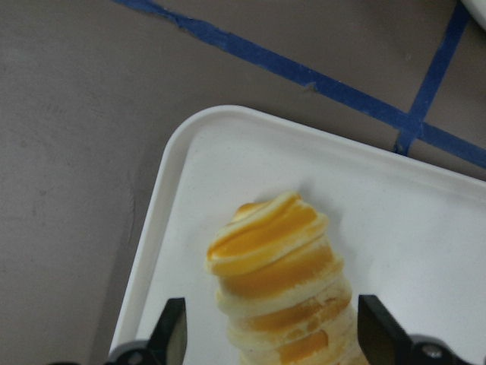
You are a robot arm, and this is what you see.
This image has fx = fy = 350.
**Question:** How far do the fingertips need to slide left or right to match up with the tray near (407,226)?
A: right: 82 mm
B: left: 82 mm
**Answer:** A

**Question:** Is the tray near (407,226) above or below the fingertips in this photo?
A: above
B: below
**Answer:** A

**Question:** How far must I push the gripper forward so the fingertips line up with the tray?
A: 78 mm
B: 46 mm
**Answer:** B

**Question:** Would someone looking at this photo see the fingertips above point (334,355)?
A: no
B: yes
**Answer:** B

